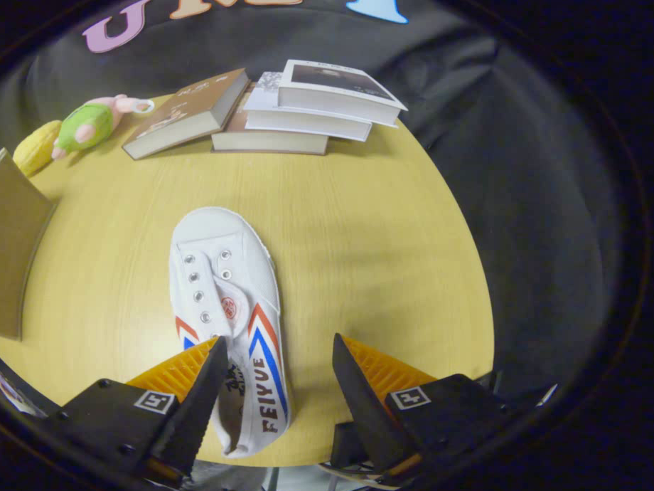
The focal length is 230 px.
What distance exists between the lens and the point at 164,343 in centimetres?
16.4

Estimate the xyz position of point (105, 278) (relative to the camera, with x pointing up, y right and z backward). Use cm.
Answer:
(-4.2, -24.9, -17.4)

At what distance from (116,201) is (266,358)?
0.312m

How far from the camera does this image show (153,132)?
0.220m

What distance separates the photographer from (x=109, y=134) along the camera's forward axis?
0.252 metres

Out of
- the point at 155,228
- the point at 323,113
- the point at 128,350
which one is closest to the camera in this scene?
the point at 128,350

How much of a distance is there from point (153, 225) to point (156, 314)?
0.405 ft

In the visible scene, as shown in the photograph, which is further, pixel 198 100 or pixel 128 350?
pixel 198 100

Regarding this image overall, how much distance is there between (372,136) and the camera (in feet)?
1.253

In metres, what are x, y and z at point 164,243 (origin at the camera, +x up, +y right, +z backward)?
(0.004, -0.178, -0.213)

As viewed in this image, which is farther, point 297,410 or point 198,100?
point 198,100

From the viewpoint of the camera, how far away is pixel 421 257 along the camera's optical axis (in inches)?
10.67

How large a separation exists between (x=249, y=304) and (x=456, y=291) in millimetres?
246

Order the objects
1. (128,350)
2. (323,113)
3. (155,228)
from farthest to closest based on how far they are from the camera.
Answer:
(323,113) → (155,228) → (128,350)

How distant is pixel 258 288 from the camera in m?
0.172

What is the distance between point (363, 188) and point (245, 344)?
256 mm

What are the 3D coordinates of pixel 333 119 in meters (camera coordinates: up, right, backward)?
(0.191, 0.017, -0.267)

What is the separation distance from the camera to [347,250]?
25.4 cm

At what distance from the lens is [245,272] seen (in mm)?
176

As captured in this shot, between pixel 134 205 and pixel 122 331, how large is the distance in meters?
0.188

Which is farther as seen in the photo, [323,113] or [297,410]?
[323,113]

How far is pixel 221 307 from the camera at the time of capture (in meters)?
0.155

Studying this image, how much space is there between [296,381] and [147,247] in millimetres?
227
